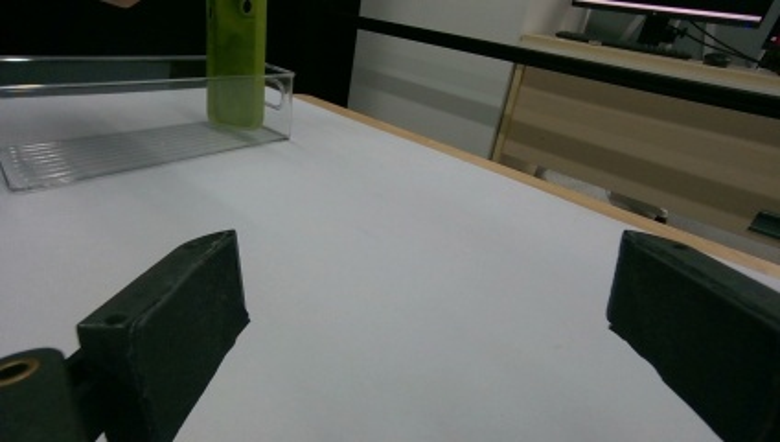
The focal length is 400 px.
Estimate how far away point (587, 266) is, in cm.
30.6
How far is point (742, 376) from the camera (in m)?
0.06
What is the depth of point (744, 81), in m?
1.02
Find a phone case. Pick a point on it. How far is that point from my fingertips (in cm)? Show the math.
Where the fingertips would meet: pixel (420, 244), depth: about 11.2 cm
Phone case: pixel (236, 61), depth: about 42.4 cm
Ahead = object depth - fingertip depth = 42.4 - 11.2 = 31.2 cm
Right of the fingertips: about -17.1 cm
Down from the fingertips: about -17.6 cm
Total distance = sqrt(ahead^2 + right^2 + down^2) = sqrt(31.2^2 + (-17.1)^2 + (-17.6)^2) = 39.7 cm
